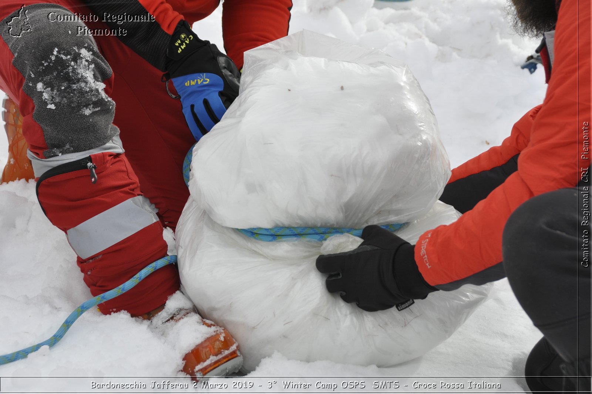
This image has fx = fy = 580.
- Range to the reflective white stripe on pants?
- The reflective white stripe on pants is at a depth of 1002 mm.
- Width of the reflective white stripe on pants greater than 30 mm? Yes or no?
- yes
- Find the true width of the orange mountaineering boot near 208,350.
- For the orange mountaineering boot near 208,350, the width is 94 mm.
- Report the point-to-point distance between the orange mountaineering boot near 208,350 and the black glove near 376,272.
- A straight line from the orange mountaineering boot near 208,350 to the black glove near 376,272 would be 300 mm long.
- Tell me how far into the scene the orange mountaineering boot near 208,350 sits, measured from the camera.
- The orange mountaineering boot near 208,350 sits 939 mm from the camera.
